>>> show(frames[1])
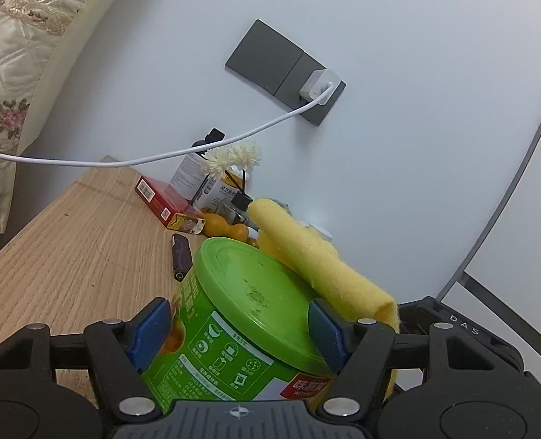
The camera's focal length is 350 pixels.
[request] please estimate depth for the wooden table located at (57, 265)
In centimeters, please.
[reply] 17.9 centimeters
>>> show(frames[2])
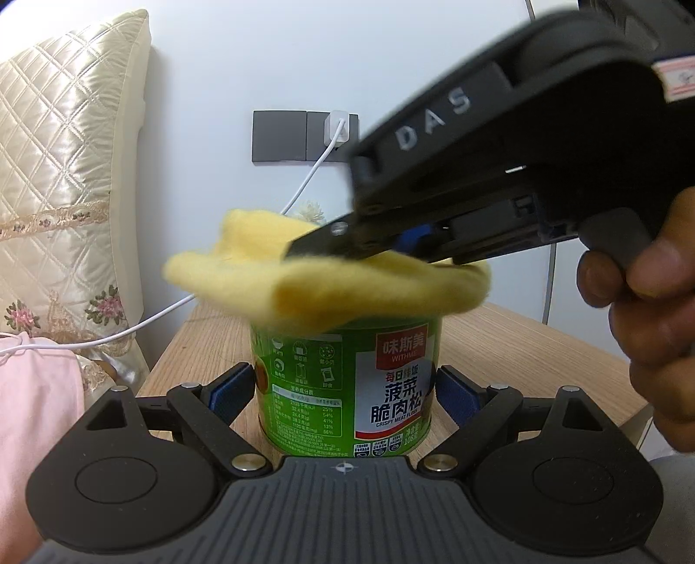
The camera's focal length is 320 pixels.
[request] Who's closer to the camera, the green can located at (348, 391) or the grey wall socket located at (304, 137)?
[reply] The green can
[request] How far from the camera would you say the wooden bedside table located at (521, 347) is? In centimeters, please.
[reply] 23.7 centimeters
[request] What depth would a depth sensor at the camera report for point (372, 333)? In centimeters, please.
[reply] 10.6 centimeters
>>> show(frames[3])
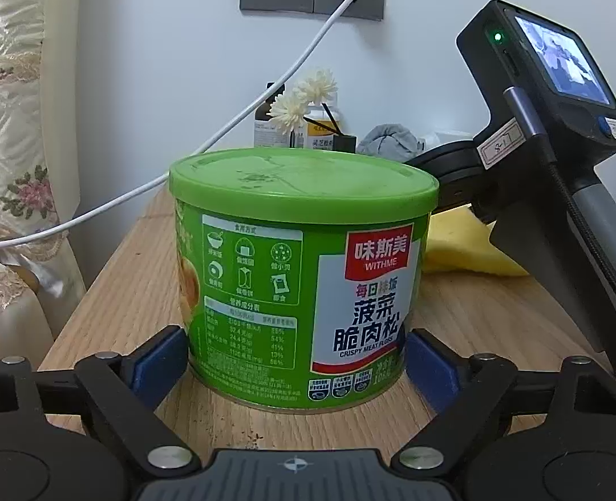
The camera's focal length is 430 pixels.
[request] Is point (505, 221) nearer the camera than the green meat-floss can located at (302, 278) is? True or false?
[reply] False
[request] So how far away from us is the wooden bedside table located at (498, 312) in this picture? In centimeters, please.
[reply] 20.5 centimeters
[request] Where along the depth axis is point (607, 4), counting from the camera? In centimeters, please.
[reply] 42.9 centimeters
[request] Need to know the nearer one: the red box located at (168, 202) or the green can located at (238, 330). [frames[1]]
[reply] The green can
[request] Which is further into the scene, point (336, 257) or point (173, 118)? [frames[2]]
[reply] Point (173, 118)
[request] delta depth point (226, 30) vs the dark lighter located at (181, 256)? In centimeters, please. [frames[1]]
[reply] 12.5 centimeters
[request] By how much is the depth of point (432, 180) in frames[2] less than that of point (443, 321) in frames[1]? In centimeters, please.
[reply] 8.8 centimeters
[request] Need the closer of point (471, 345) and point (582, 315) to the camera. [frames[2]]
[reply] Point (471, 345)
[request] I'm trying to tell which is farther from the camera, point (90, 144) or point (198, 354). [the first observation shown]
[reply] Point (90, 144)
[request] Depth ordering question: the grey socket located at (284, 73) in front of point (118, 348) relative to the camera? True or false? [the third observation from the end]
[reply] False
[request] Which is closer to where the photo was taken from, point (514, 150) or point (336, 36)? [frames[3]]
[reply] Point (514, 150)
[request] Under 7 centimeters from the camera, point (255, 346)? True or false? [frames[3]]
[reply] False
